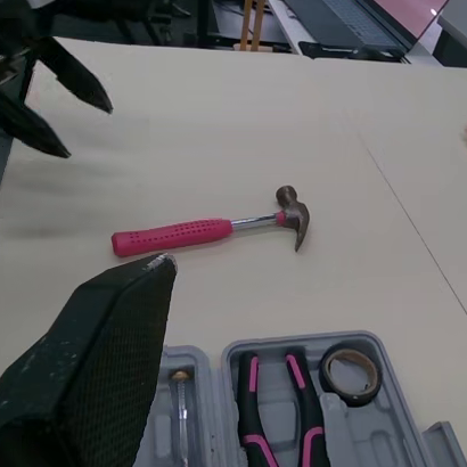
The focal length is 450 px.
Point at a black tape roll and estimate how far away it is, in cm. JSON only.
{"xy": [344, 353], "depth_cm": 31.6}
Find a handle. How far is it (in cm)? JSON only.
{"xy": [199, 231], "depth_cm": 37.7}
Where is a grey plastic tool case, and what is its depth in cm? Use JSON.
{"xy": [387, 465], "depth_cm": 27.1}
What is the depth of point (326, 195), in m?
0.457
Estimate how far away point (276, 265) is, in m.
0.378
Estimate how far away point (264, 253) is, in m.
0.387
